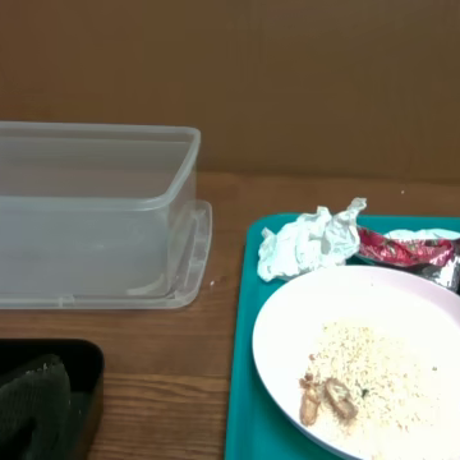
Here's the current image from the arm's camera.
what in-plane offset gets the end effector aligned with the teal tray at (x=265, y=438) in the wrist cam view
a: 0.1 in left, 6.1 in down
b: 0.1 in left, 6.1 in up
-> a
Would moving the gripper 2.3 in in its pointing direction leave it still before the teal tray at (x=265, y=438)?
a: Yes
b: No
-> a
